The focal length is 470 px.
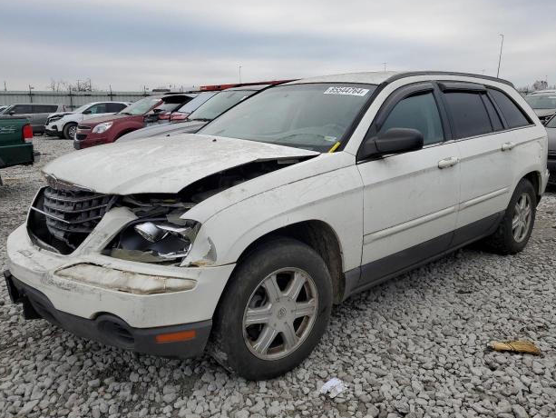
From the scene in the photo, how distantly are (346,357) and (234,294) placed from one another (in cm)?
97

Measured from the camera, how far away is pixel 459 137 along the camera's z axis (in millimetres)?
3708

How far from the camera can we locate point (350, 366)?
2782 millimetres

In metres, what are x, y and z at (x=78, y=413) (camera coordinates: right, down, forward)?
(-1.01, 1.03, 2.38)

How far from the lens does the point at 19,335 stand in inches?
124

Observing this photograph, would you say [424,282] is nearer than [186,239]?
No

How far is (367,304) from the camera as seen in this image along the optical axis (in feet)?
11.7

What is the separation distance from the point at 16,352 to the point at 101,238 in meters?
1.19

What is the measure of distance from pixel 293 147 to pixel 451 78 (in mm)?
1782

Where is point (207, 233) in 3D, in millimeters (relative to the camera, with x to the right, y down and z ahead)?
(-333, 117, 2217)

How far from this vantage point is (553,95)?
13.2m

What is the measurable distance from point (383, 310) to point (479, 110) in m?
1.96

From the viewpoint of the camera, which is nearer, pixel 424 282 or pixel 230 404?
pixel 230 404

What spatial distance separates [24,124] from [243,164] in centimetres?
668

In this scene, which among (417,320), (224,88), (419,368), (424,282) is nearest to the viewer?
(419,368)

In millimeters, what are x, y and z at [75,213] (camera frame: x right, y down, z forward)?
(-1091, 22, 2542)

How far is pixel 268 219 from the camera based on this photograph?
239 centimetres

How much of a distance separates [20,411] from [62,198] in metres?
1.12

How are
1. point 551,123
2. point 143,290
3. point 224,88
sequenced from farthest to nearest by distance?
point 224,88 → point 551,123 → point 143,290

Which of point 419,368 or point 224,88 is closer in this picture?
point 419,368

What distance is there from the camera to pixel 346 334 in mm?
3142

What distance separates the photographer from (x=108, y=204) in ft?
7.97

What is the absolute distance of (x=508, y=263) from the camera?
4.44 m
